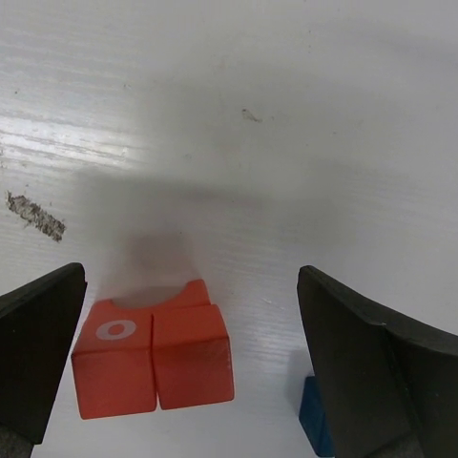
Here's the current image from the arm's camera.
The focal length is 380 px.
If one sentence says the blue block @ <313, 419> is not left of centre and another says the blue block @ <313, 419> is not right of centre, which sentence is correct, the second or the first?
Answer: The first
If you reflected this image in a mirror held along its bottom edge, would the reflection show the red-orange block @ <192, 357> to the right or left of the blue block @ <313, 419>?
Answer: Left
